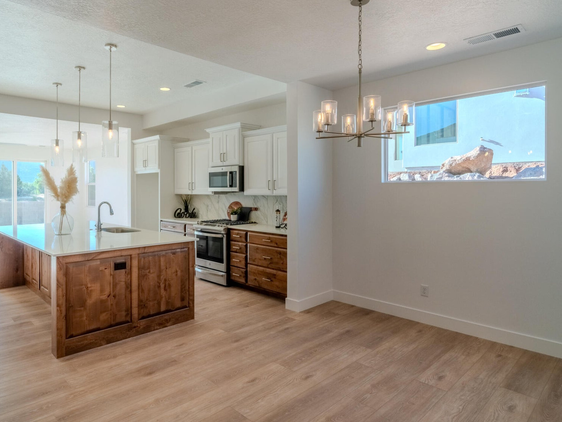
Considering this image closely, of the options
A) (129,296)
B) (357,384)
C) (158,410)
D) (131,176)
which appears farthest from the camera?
(131,176)

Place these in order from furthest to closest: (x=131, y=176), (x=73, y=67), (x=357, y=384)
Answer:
(x=131, y=176) → (x=73, y=67) → (x=357, y=384)

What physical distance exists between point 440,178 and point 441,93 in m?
0.86

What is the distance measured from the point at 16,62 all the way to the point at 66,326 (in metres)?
3.13

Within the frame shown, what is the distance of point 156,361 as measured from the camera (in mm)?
2935

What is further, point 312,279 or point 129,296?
point 312,279

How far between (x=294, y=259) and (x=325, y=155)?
1362mm

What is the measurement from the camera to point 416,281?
4181 mm

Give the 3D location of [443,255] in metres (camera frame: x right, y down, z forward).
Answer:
(1.60, 0.43, 3.99)

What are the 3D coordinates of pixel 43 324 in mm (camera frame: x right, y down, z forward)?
(-2520, 1189, 3542)

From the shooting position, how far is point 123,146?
659cm

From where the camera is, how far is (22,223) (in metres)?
9.62

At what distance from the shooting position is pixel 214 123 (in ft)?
21.0

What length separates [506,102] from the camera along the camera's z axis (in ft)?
12.0

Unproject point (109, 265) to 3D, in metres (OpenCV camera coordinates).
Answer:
(-1.62, 0.50, 3.20)

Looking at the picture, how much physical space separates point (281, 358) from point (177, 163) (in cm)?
454

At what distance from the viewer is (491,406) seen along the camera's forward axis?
105 inches

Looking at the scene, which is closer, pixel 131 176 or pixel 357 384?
pixel 357 384

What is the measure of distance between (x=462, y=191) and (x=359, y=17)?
2.07 metres

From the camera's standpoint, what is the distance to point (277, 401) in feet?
8.21

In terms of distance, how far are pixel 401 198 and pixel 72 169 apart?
3750 mm

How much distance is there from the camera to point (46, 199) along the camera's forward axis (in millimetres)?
10049
